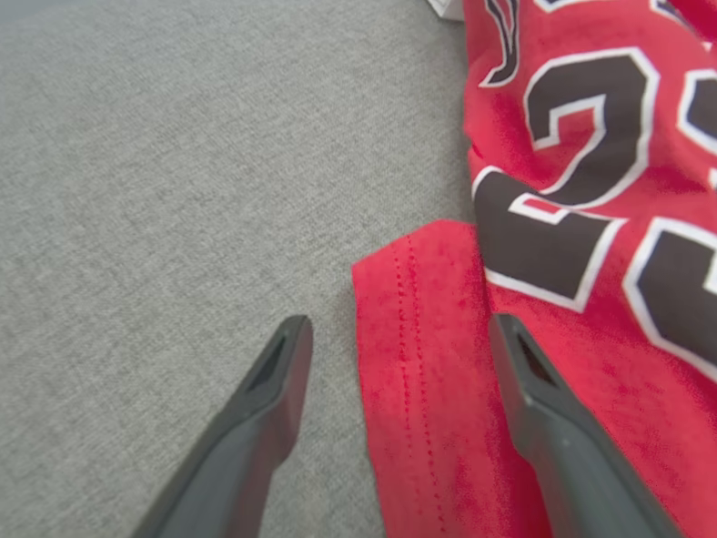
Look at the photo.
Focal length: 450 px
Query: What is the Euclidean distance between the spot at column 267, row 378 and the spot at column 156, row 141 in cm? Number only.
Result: 11.3
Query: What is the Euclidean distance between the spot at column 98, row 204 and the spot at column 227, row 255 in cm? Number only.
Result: 4.6
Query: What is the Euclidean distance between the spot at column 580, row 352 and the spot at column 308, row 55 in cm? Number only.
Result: 15.8
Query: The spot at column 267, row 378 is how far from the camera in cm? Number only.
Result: 8.8
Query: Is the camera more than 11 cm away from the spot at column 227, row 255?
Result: Yes.
